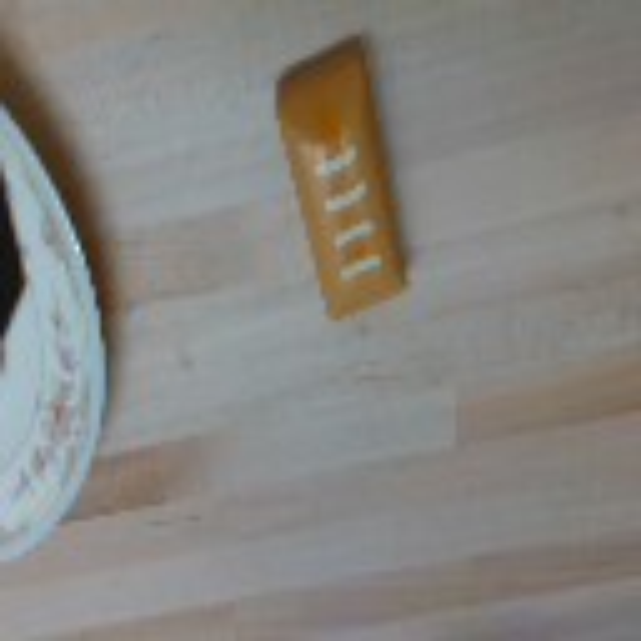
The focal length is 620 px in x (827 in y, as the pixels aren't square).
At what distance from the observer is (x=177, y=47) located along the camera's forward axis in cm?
30.0

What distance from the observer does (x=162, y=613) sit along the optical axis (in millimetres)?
419

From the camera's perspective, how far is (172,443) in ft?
1.23

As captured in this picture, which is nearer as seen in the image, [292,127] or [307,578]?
[292,127]

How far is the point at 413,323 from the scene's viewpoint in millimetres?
349

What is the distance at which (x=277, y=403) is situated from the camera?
0.37 meters

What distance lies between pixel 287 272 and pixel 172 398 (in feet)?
0.30

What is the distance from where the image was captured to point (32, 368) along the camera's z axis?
358 mm

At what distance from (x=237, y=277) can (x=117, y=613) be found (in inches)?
8.05

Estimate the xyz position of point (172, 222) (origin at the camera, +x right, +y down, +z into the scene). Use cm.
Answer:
(-7.9, -3.8, 33.0)

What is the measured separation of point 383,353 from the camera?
0.35m

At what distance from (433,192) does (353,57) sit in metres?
0.07

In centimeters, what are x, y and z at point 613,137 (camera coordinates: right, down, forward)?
(14.8, -6.9, 31.6)

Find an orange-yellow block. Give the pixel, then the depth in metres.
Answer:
(343,177), 0.301 metres

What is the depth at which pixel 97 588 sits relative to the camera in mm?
413
